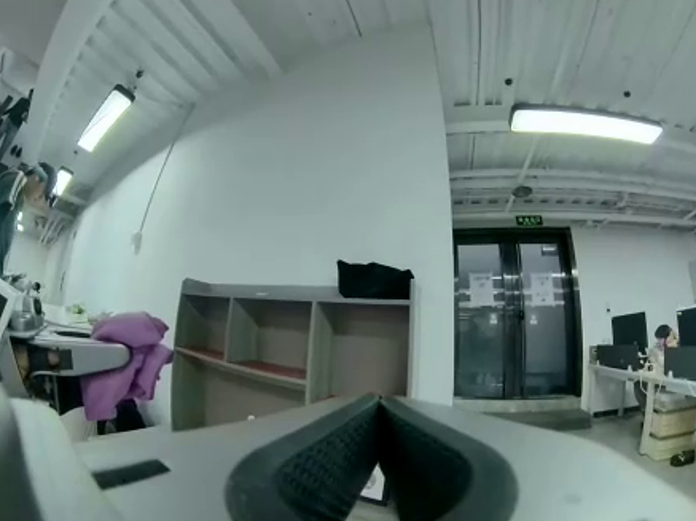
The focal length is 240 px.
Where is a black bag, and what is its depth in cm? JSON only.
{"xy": [375, 281], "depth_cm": 62.4}
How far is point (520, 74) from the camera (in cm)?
126.5
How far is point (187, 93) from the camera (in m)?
1.49
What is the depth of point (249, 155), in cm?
105.7
